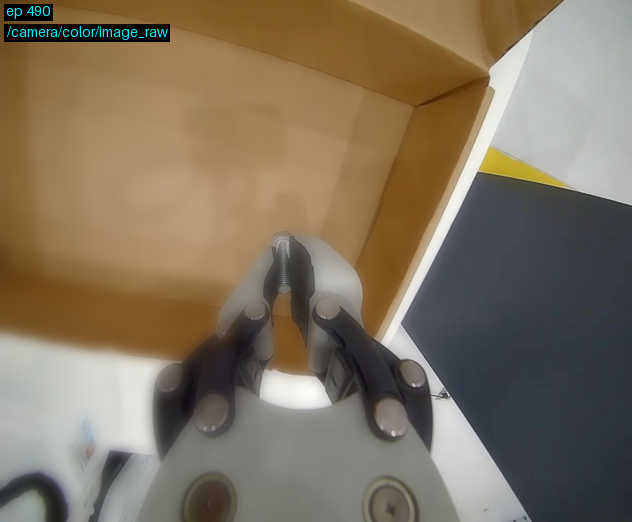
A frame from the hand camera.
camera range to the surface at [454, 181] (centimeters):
13
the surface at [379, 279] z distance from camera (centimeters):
18
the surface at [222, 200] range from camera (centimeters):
18
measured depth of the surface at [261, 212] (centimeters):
19
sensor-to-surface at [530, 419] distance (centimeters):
54
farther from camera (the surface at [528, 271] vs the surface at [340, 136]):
surface at [528, 271]
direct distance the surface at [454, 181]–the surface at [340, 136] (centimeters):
9
